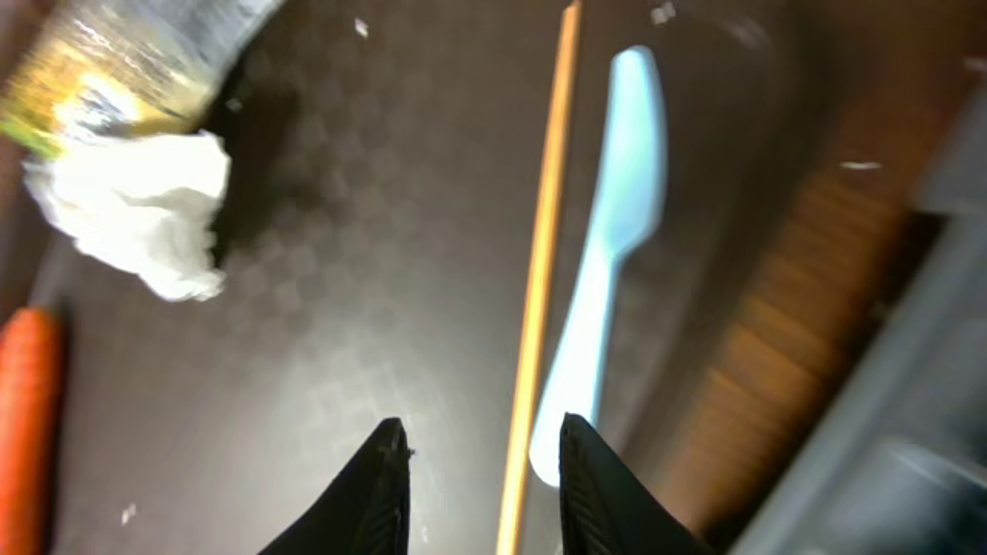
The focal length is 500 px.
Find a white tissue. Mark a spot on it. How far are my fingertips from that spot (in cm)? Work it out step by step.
Where the fingertips would meet: pixel (487, 458), depth: about 9.5 cm
White tissue: pixel (128, 193), depth: about 19.3 cm
Forward = object depth - fingertip depth = 19.3 - 9.5 = 9.8 cm
Right of the fingertips: about -14.0 cm
Down from the fingertips: about -6.6 cm
Straight-line distance = sqrt(forward^2 + right^2 + down^2) = sqrt(9.8^2 + (-14.0)^2 + (-6.6)^2) = 18.3 cm
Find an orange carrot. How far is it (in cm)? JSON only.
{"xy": [33, 347], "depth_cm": 22.3}
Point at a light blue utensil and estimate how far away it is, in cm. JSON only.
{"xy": [628, 201], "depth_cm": 19.3}
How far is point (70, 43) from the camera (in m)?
0.182
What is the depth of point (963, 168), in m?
0.168
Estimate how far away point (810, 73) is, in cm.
18.8
